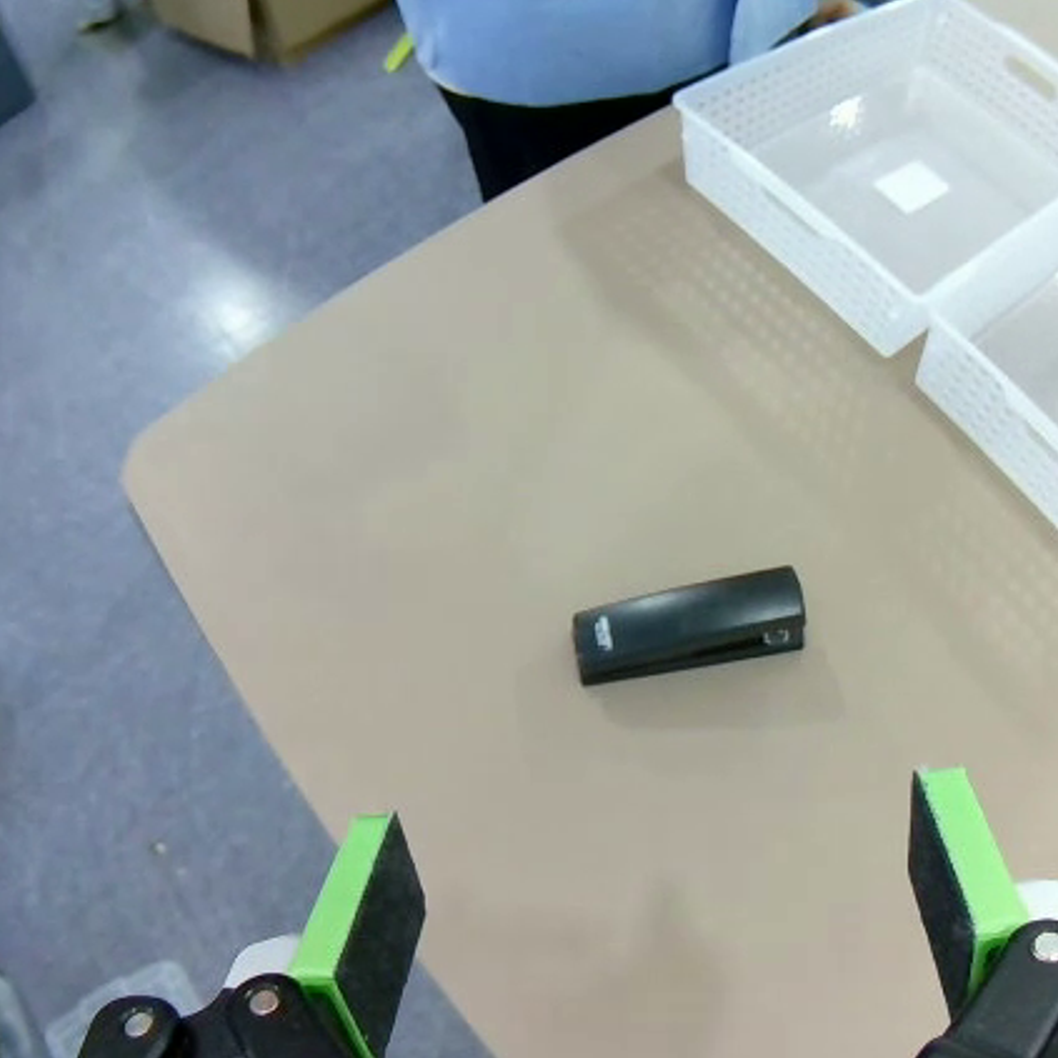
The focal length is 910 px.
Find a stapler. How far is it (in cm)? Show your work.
Position in the image: (689, 626)
Edges: (573, 646), (805, 606)
Size in pixels = √((805 − 573)² + (646 − 606)²) = 235 px
True size ≈ 11.4 cm
Distance from the camera = focal length × true size / size in pixels = 910 × 11.4 / 235 = 44.1 cm
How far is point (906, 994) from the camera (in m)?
0.404
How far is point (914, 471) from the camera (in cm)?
51.2
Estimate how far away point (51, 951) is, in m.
1.230
